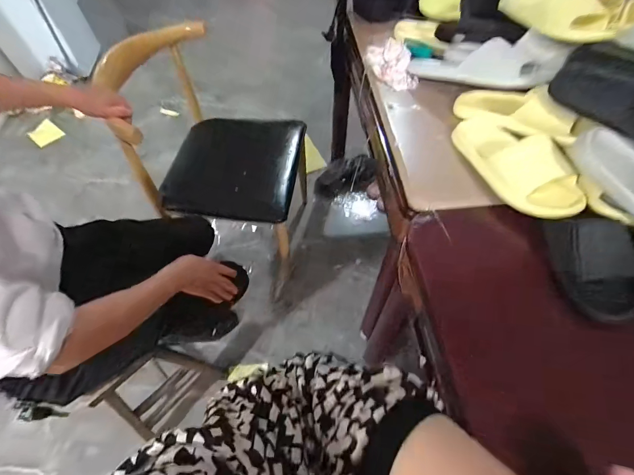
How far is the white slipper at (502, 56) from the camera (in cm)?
68.2
